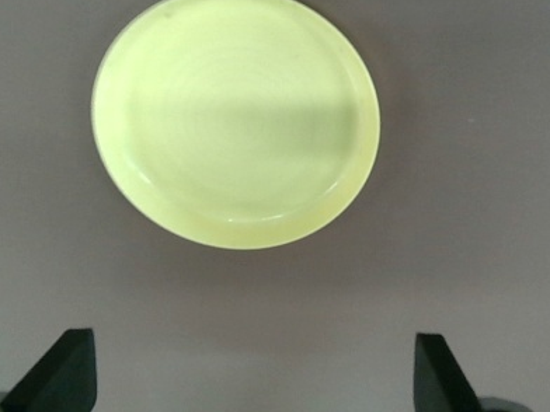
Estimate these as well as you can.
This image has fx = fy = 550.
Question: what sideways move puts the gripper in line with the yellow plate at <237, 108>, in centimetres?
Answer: Left by 2.5 cm.

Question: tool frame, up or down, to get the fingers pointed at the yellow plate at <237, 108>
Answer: Up.

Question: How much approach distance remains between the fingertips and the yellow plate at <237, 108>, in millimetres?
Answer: About 205 mm.

